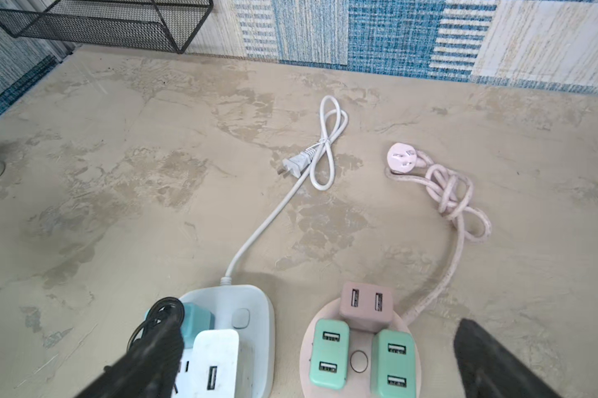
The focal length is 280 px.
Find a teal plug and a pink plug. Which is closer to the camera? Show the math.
Teal plug: pixel (194, 319), depth ~ 22.2 cm
Pink plug: pixel (402, 158), depth ~ 34.3 cm
Comparison: 22.2 < 34.3
Answer: teal plug
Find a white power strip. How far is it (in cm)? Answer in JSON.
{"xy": [254, 324], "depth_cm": 25.6}
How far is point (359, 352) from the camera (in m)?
0.236
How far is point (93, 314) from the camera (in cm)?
29.7
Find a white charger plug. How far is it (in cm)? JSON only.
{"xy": [212, 379], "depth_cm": 18.7}
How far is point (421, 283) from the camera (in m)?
0.291
